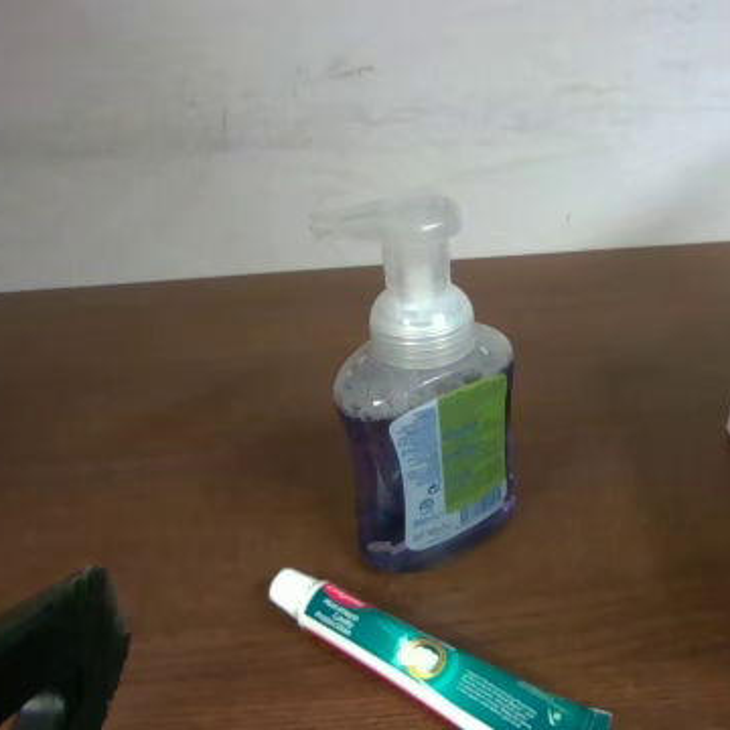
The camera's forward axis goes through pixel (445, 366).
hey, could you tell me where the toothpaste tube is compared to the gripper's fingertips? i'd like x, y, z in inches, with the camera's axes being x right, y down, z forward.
(0.4, 3.4, 5.7)
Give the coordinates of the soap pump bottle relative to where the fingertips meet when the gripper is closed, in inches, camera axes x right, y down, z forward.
(-0.2, -1.1, 6.3)
